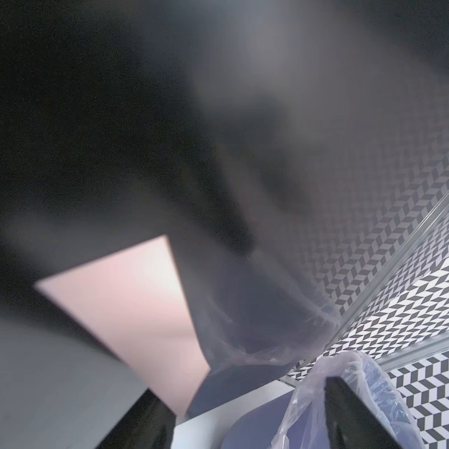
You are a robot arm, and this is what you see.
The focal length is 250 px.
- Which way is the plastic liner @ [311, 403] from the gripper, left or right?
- Right
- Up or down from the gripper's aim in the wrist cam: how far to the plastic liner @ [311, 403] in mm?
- Down 236 mm
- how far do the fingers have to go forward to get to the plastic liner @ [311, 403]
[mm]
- 134 mm
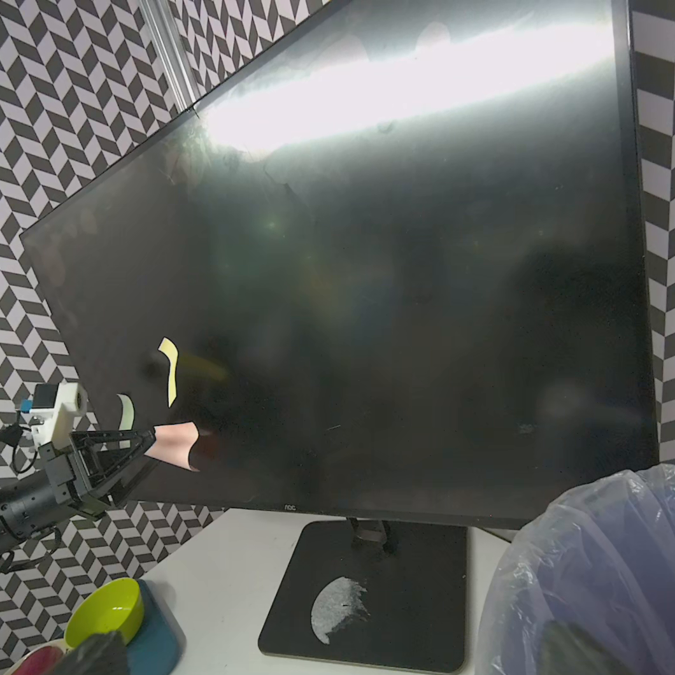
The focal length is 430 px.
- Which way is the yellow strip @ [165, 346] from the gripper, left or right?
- Left
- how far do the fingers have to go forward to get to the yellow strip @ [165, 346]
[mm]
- 354 mm
